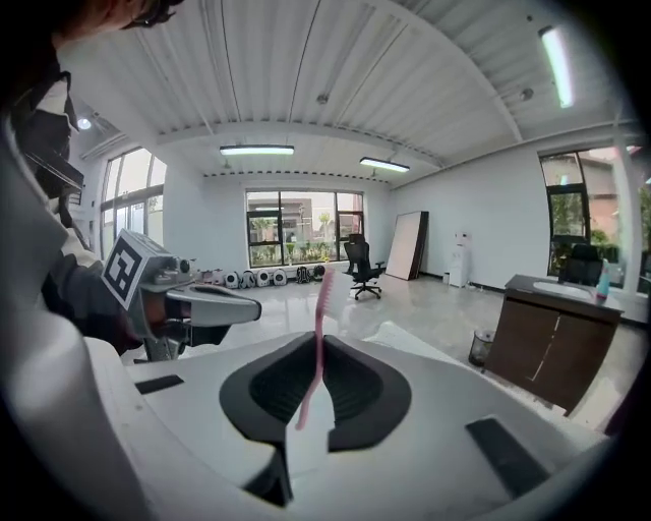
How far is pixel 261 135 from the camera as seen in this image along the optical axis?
186.0 centimetres

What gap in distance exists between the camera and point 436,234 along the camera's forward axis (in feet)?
9.988

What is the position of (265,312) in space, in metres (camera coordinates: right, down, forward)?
(-0.841, 0.770, 2.060)

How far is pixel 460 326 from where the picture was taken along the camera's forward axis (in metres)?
1.307

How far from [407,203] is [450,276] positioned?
2.235 metres

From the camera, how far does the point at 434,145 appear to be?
2.005 metres

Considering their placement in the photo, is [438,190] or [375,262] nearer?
[438,190]

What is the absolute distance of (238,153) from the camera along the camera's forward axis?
175.3 cm

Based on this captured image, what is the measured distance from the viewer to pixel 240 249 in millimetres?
3314

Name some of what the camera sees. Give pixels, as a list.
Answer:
- pink toothbrush (317, 327)

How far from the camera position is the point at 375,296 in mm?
2457

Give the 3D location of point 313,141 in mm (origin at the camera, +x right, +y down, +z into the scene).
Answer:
(-179, -1951, 2183)

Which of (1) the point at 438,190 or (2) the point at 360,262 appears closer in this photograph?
(2) the point at 360,262

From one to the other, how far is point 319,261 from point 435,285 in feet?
9.022

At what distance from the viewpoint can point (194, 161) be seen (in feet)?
6.722

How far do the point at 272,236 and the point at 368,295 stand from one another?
2604mm

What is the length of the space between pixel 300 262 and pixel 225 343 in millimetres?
2701

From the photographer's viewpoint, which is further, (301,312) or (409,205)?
(409,205)
